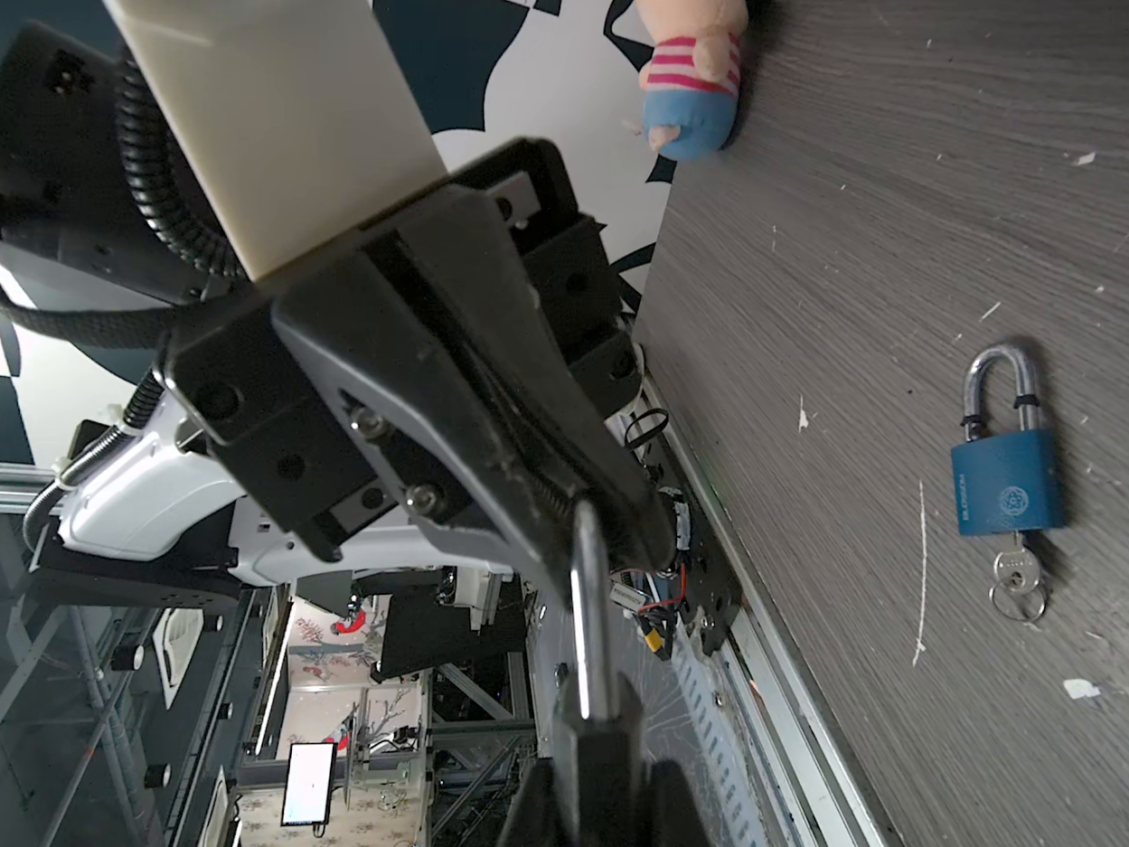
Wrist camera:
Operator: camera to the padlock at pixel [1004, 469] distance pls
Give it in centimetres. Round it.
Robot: The padlock at pixel [1004, 469] sits about 23 cm away.
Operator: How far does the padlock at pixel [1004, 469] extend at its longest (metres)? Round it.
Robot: Estimated 0.07 m.
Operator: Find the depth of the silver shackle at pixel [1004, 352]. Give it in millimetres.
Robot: Roughly 238 mm.
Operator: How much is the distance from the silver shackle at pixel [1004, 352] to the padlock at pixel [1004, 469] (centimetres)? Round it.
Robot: I get 4 cm.
